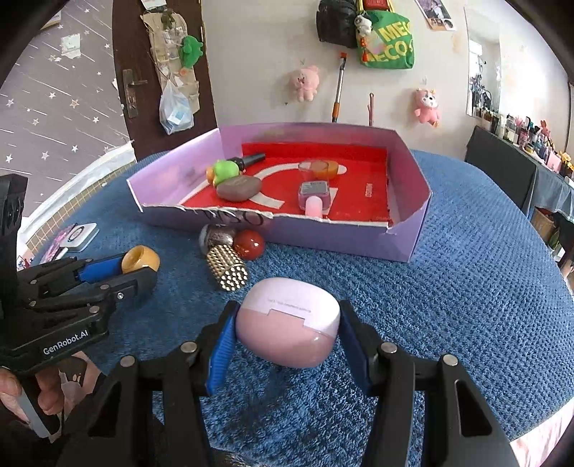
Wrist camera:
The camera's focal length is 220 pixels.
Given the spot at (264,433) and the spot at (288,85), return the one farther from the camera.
spot at (288,85)
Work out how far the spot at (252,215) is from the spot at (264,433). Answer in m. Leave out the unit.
0.156
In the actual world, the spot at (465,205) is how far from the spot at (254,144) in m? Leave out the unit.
0.363
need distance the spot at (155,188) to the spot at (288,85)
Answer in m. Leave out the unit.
1.295
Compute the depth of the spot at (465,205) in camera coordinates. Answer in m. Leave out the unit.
0.237
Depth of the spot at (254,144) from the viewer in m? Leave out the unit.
0.361
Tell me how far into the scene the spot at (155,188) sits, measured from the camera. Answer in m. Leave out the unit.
0.256
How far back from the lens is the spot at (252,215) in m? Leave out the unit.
0.176
